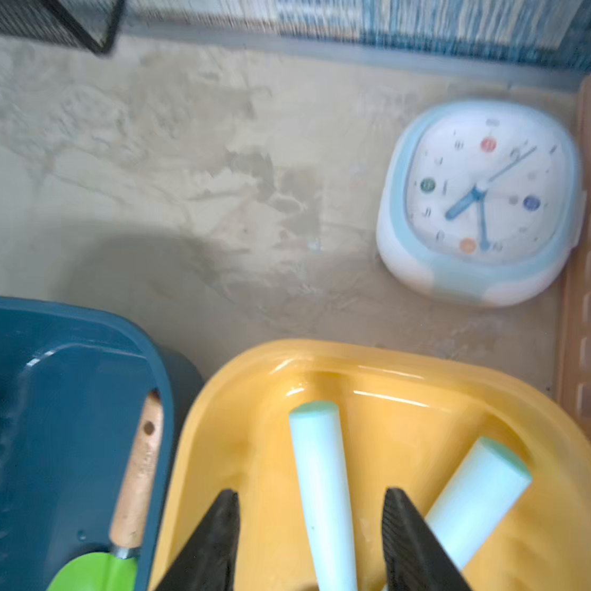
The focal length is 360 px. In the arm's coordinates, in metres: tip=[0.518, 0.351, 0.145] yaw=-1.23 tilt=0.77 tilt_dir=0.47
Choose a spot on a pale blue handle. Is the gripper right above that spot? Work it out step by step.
Pale blue handle: pixel (321, 440)
Going straight down, the gripper lands at: (333, 482)
Error right in the picture ≈ -0.005 m
Error up in the picture ≈ 0.018 m
Picture right, in the arm's axes = (cos(yaw), sin(yaw)) = (cos(-1.23), sin(-1.23)) = (0.334, -0.942)
Picture up, in the arm's axes = (-sin(yaw), cos(yaw)) = (0.942, 0.334)
Move = error right × picture right + error up × picture up = -0.005 × (0.334, -0.942) + 0.018 × (0.942, 0.334) = (0.015, 0.011) m
Target = tip + move = (0.518, 0.351) + (0.015, 0.011) = (0.533, 0.362) m
Distance to move = √(0.015² + 0.011²) = 0.019 m
Lined up (within 0.02 m)? 0.019 < 0.02, so yes
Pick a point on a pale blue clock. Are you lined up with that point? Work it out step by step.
Pale blue clock: pixel (481, 200)
Going straight down, the gripper lands at: (333, 482)
Error right in the picture ≈ 0.079 m
Error up in the picture ≈ 0.128 m
Picture right, in the arm's axes = (cos(yaw), sin(yaw)) = (cos(-1.23), sin(-1.23)) = (0.334, -0.942)
Picture up, in the arm's axes = (-sin(yaw), cos(yaw)) = (0.942, 0.334)
Move = error right × picture right + error up × picture up = 0.079 × (0.334, -0.942) + 0.128 × (0.942, 0.334) = (0.147, -0.032) m
Target = tip + move = (0.518, 0.351) + (0.147, -0.032) = (0.665, 0.319) m
Distance to move = √(0.147² + (-0.032)²) = 0.150 m
Lined up (within 0.02 m)? 0.150 ≥ 0.02, so no
